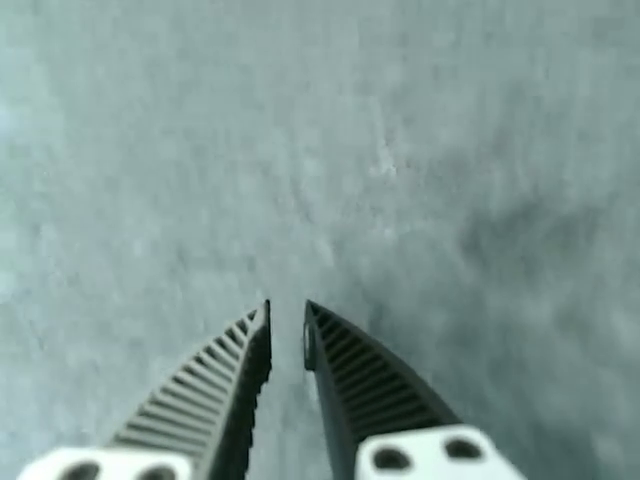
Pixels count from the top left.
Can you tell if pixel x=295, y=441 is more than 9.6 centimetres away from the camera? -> Yes.
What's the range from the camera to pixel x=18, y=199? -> 18.1 centimetres.
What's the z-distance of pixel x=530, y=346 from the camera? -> 14.3 centimetres.
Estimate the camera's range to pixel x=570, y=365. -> 14.0 centimetres.
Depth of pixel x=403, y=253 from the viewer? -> 15.5 centimetres.
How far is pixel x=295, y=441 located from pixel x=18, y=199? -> 14.3 centimetres.
